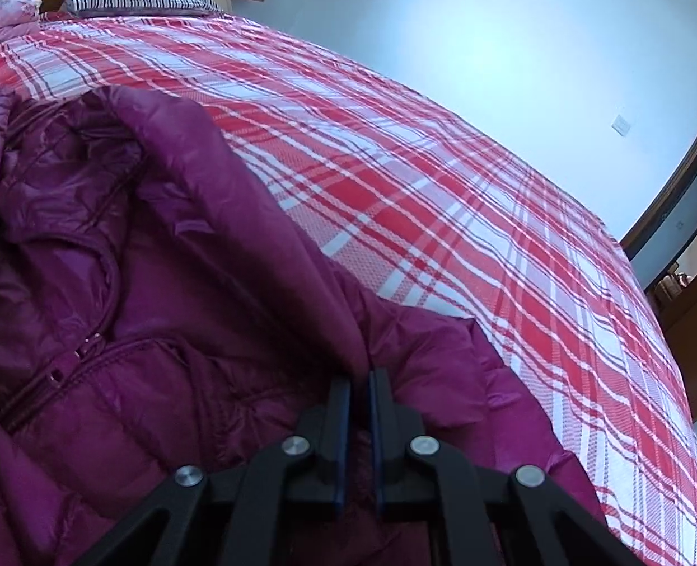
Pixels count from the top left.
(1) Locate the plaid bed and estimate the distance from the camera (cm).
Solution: <423, 181>, 31.6 cm
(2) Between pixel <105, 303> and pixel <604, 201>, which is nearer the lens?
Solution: pixel <105, 303>
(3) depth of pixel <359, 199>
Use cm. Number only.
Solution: 23.2
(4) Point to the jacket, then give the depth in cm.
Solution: <154, 338>, 10.1 cm
